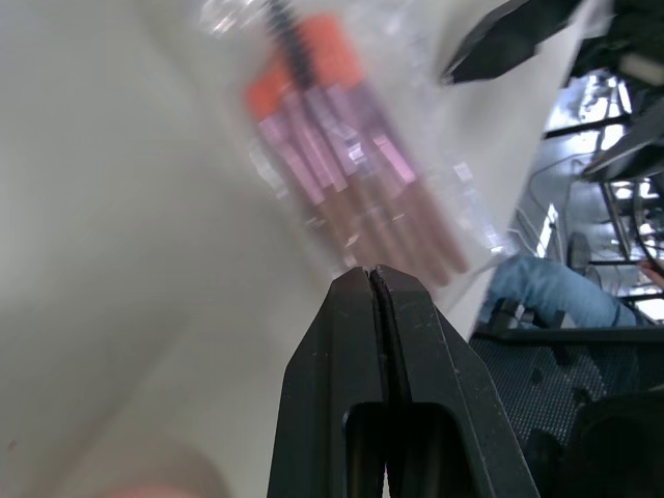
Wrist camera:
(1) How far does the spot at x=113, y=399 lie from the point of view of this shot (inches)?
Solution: Approx. 3.6in
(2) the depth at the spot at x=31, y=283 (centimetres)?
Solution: Approx. 8.2cm
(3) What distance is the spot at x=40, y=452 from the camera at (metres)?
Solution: Approx. 0.082m
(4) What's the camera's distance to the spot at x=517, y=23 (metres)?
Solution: Approx. 0.167m
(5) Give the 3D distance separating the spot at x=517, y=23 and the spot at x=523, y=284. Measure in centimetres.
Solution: Approx. 77.0cm
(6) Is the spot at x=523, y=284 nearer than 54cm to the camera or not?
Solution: No
